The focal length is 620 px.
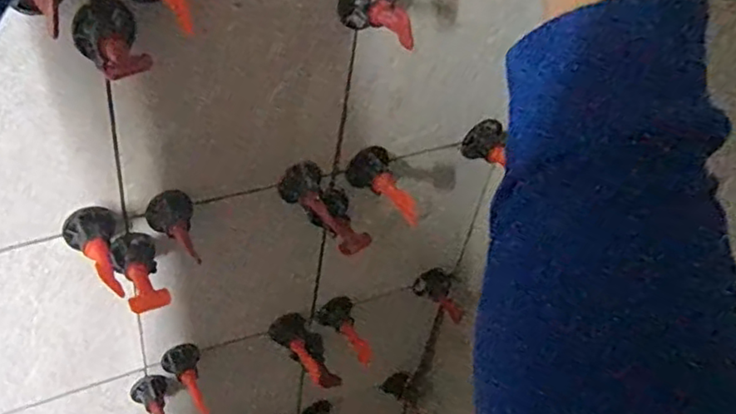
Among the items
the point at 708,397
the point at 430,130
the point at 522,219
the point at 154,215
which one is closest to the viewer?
the point at 708,397

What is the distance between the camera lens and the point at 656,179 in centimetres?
27.6

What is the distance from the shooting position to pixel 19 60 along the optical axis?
292 millimetres

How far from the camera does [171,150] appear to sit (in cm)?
37.5

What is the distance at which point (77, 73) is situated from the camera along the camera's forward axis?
12.38 inches

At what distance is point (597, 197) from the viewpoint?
284mm

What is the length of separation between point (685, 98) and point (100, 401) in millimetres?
428

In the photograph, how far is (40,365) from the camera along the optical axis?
1.328 ft

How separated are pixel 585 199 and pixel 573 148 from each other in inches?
0.85

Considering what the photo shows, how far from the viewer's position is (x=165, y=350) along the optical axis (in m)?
0.47

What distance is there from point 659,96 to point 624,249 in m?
0.06

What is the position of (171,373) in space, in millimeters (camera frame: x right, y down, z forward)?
(-162, 137, 482)

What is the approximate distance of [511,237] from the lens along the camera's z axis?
0.29 meters

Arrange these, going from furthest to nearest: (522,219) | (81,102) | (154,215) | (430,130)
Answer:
1. (430,130)
2. (154,215)
3. (81,102)
4. (522,219)

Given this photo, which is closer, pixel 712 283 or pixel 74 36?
pixel 712 283

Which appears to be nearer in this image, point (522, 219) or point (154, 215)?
point (522, 219)

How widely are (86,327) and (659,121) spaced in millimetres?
356

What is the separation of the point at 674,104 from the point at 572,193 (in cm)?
4.6

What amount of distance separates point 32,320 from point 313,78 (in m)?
0.24

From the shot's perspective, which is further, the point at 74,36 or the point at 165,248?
the point at 165,248

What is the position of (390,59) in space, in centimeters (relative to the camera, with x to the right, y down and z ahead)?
(0.9, -9.2, 42.7)

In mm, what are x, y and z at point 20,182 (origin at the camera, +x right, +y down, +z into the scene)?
(-198, -16, 327)

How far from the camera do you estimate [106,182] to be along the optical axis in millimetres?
360
